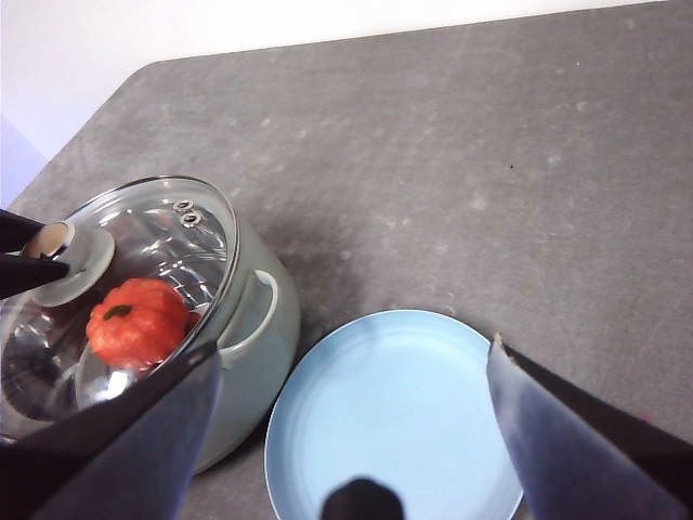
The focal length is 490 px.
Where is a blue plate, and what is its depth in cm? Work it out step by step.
Location: (386, 403)
Opposite edges: (393, 311), (393, 490)
Apparent size = 490 - 311 = 179 px
Actual size ≈ 13.7 cm
Depth = focal length * actual size / apparent size = 490 * 13.7 / 179 = 37.5 cm
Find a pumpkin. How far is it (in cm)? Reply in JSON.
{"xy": [135, 327], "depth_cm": 39.1}
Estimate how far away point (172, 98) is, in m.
0.87
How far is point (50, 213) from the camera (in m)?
0.76
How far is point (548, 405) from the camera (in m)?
0.10
